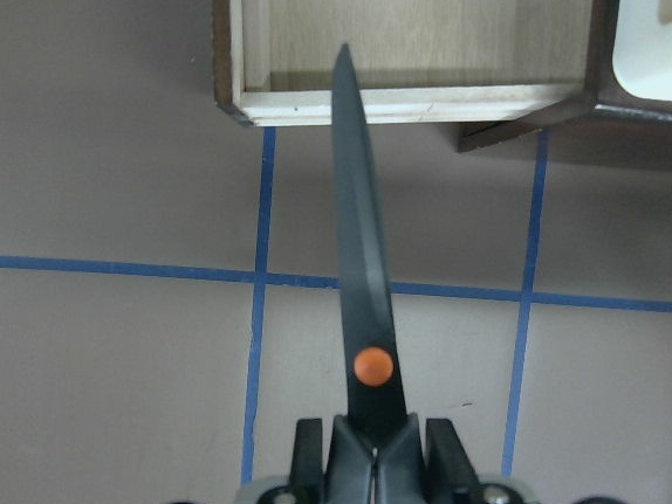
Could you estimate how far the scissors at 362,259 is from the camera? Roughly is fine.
14 cm or so.
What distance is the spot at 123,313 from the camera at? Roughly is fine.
About 46 cm.
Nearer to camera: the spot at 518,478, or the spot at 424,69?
The spot at 424,69 is closest.
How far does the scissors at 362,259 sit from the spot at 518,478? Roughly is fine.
45 cm or so.
